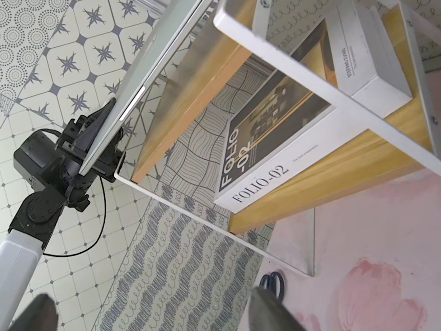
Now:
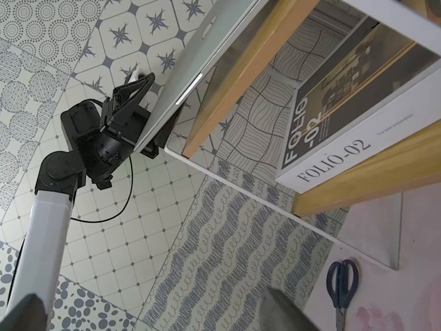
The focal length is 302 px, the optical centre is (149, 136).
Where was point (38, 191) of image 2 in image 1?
moved
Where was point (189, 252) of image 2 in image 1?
[135, 276]
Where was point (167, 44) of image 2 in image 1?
[114, 75]
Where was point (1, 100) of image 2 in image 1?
out of view
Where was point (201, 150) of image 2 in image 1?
[146, 176]
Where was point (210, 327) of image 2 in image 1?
out of view
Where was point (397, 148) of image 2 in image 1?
[308, 172]
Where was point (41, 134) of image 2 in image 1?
out of view
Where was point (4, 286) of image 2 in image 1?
out of view
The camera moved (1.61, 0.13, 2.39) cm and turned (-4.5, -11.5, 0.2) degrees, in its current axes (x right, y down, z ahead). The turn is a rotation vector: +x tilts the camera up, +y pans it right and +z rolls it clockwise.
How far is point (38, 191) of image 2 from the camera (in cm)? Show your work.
Match in image 1: it moved, so can't triangulate
Depth ~ 45.2 cm
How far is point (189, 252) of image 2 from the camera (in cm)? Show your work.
Match in image 1: (135, 276)
Lens distortion: small, but non-square pixels can throw off triangulation
Depth ~ 62.0 cm
